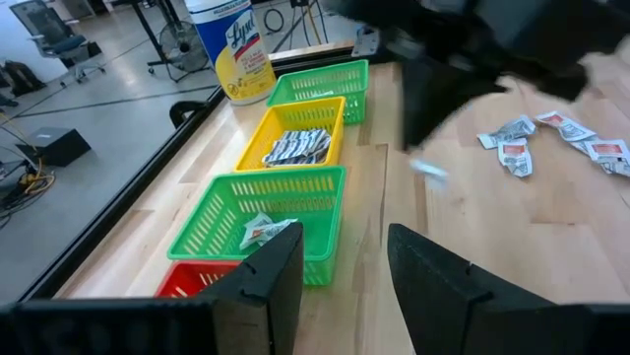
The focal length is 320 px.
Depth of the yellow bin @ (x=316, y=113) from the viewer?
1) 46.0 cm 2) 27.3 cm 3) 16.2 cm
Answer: 1) 46.0 cm
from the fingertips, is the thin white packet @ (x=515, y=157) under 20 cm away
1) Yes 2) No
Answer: 2) No
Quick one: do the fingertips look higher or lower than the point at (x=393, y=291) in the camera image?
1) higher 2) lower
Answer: 1) higher
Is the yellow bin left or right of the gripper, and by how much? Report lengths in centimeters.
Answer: Left 1.4 cm.
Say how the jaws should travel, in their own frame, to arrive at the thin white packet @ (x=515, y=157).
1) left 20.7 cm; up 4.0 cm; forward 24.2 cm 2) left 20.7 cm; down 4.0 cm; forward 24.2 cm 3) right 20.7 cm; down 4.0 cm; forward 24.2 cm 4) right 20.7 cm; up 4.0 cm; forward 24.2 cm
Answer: 3) right 20.7 cm; down 4.0 cm; forward 24.2 cm
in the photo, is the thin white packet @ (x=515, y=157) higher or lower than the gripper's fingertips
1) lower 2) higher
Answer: 2) higher
